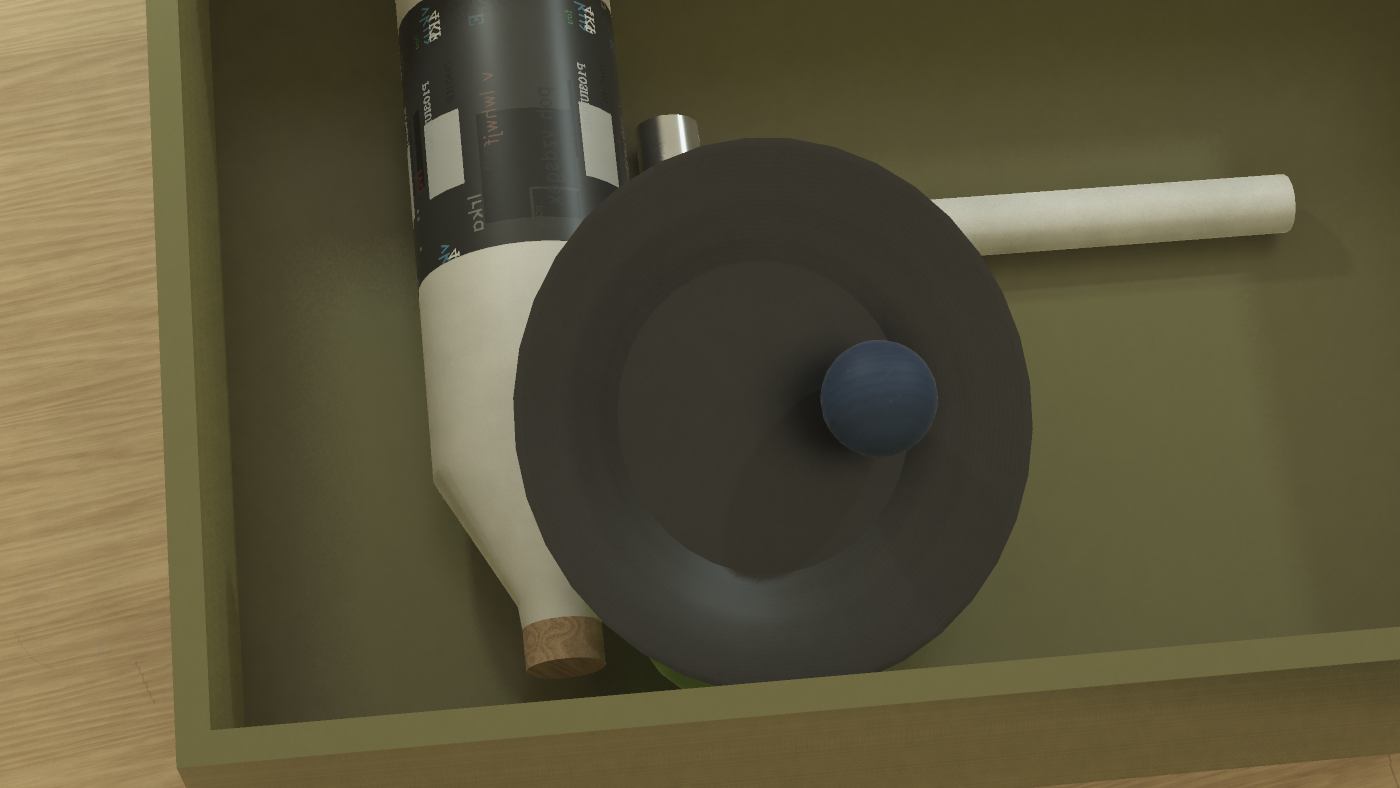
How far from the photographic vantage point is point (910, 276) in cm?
94.6

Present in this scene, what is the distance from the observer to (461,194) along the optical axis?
3.191 feet

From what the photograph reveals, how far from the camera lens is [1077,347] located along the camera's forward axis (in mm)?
1061

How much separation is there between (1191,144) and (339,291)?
0.374 meters

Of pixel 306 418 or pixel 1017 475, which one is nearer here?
pixel 1017 475

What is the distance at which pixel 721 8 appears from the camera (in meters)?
1.103

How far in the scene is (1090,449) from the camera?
1045 millimetres

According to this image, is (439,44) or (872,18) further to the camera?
(872,18)

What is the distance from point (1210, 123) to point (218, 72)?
0.429 metres

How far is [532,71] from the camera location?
3.233 ft

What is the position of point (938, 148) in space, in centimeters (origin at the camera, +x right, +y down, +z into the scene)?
(10.3, -10.6, 108.8)

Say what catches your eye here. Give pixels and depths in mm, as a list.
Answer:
- bottle [489,249]: 960 mm
- plate [732,432]: 925 mm

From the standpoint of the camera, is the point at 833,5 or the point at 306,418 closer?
the point at 306,418

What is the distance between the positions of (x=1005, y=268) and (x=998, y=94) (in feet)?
0.271

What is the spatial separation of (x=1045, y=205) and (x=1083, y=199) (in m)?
0.017

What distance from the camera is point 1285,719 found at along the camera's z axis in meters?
0.924

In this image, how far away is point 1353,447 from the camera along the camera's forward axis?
3.466 feet

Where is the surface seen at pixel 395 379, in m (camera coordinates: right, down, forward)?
(-0.124, -0.006, 1.029)
